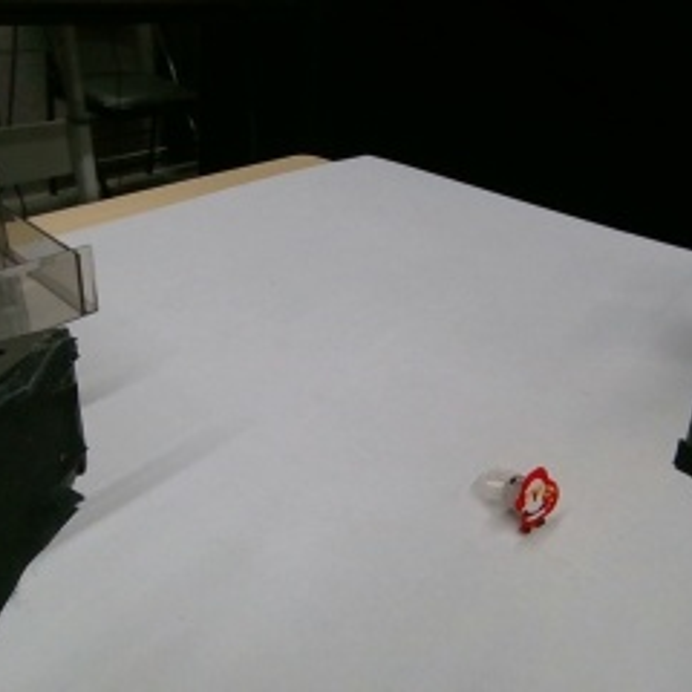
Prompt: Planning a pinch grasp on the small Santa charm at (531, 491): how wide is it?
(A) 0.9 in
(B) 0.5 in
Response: (A) 0.9 in

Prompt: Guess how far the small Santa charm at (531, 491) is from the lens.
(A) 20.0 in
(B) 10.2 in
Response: (B) 10.2 in

